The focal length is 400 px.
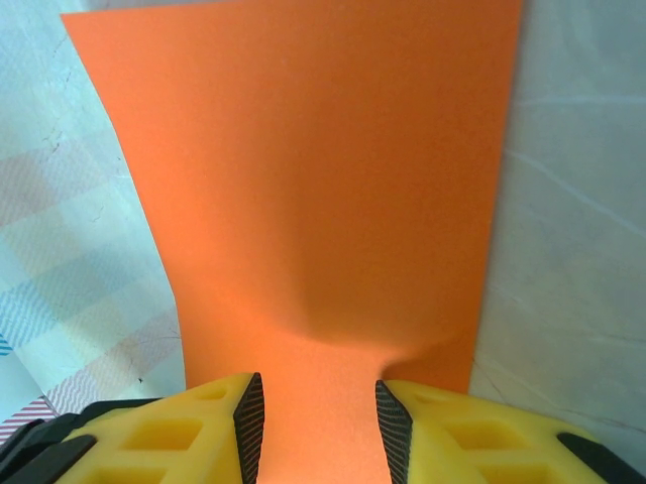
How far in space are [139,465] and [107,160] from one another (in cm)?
9.1

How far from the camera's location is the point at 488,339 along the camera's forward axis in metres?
0.068

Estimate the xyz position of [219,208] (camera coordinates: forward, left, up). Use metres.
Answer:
(0.092, 0.023, 0.008)

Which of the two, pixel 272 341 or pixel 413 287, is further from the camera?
pixel 272 341

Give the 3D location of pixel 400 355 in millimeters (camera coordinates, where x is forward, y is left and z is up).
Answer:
(82, -17, -23)

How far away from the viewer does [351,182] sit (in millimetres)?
67

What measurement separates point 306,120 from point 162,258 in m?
0.079

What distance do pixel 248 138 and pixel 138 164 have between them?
0.146 feet

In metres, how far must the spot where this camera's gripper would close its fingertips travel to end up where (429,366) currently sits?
0.027

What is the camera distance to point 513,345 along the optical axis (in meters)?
0.065

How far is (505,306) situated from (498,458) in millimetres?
22

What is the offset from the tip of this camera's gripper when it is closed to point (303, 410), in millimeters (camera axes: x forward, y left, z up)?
(24, 6, -14)

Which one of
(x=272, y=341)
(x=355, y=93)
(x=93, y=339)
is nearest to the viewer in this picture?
(x=355, y=93)

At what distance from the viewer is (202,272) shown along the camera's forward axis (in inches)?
4.41

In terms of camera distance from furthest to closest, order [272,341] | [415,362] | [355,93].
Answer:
1. [272,341]
2. [415,362]
3. [355,93]

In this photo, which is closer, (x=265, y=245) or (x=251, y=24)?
(x=251, y=24)

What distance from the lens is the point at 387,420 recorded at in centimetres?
8.8

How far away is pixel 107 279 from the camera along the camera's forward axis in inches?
6.67

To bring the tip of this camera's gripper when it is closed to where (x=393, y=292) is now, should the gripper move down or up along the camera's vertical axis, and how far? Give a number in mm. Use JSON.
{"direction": "up", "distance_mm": 26}

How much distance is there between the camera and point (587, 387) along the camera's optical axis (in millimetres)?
61

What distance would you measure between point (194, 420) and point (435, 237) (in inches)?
2.07

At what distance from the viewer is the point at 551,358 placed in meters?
0.062

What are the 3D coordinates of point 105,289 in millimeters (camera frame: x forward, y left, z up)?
(177, 96, -21)

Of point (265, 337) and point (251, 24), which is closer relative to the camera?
point (251, 24)

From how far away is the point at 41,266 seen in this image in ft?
0.746

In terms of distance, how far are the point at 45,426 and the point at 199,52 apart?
185 millimetres

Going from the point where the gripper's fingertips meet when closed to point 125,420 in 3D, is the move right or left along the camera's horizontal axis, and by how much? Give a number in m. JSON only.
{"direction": "left", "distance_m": 0.035}
